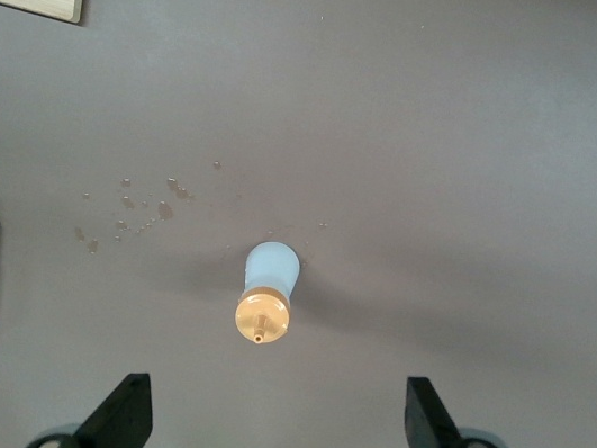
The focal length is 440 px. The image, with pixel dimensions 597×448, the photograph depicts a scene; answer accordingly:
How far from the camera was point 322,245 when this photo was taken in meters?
0.576

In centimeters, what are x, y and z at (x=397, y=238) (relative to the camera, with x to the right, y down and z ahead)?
(13.0, 1.9, 56.9)

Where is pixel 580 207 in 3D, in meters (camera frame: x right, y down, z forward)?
(0.366, -0.021, 0.549)

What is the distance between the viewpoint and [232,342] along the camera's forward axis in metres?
0.613

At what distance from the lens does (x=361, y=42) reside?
516 mm

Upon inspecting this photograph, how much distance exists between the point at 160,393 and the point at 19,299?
0.235 metres

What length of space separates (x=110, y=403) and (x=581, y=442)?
2.429 feet

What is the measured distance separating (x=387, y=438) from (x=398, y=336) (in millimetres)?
168

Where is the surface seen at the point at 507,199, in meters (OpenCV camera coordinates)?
(0.269, -0.031, 0.551)

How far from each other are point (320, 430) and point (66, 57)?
608 millimetres

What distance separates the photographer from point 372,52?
1.701 ft

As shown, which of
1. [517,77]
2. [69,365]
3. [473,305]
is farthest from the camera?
[69,365]

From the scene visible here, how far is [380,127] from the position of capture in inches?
21.16

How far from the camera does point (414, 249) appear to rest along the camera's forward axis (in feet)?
1.873

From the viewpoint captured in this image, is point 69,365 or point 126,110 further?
point 69,365

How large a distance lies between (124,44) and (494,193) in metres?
0.494

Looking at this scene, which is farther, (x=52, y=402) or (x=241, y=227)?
(x=52, y=402)

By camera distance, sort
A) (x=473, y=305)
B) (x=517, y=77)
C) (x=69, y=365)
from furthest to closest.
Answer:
(x=69, y=365) → (x=473, y=305) → (x=517, y=77)

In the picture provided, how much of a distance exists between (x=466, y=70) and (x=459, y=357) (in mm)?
384

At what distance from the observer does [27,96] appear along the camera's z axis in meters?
0.548

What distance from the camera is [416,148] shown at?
541mm

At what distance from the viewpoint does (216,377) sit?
62.7 centimetres

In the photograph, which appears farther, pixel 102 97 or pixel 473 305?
pixel 473 305
